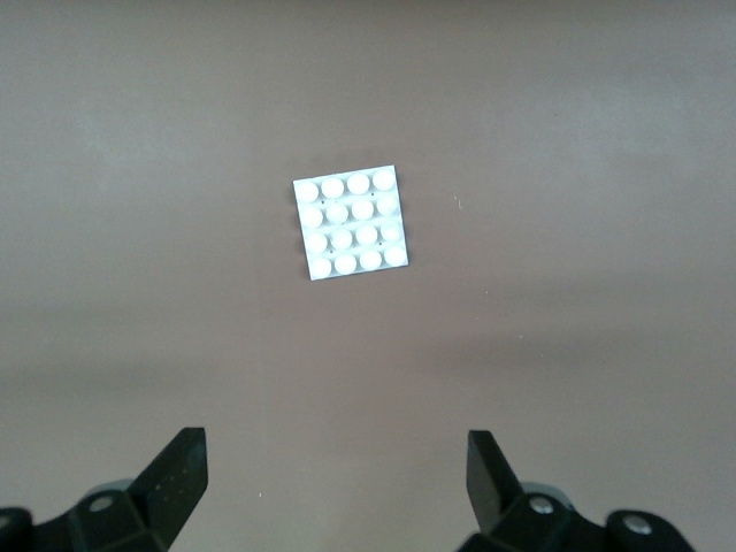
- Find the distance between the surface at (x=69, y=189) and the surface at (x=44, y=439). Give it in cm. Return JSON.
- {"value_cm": 34.5}
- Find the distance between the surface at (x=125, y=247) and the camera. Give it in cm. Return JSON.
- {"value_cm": 56.4}
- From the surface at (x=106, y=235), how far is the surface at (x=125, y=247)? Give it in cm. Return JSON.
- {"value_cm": 2.8}
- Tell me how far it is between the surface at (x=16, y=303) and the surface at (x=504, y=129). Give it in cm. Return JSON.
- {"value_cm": 66.3}
